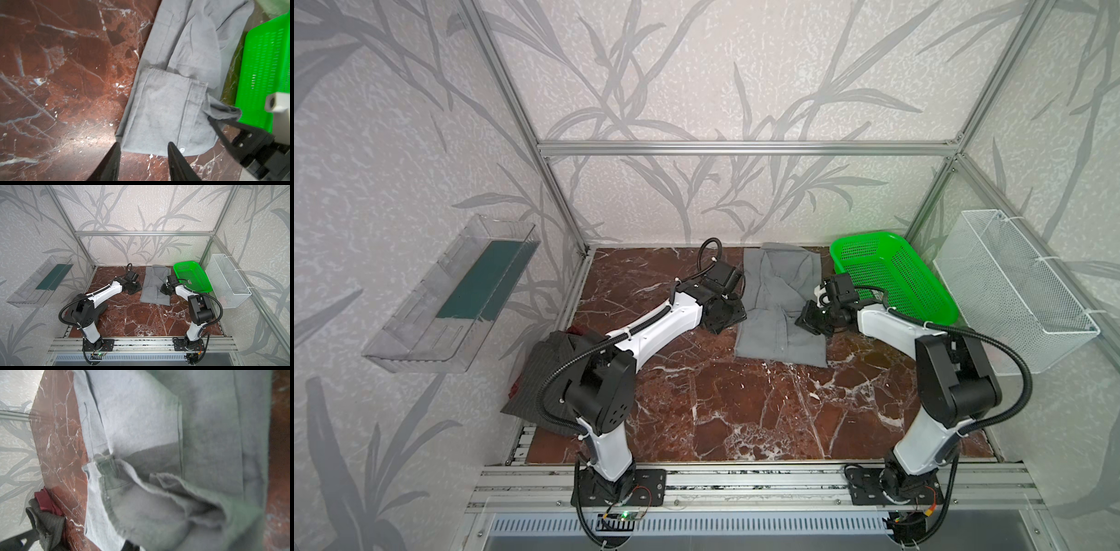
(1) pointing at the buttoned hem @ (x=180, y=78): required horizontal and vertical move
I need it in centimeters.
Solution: right 7.4, up 1.6
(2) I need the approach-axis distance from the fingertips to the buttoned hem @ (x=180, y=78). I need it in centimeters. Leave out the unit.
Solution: 12.8
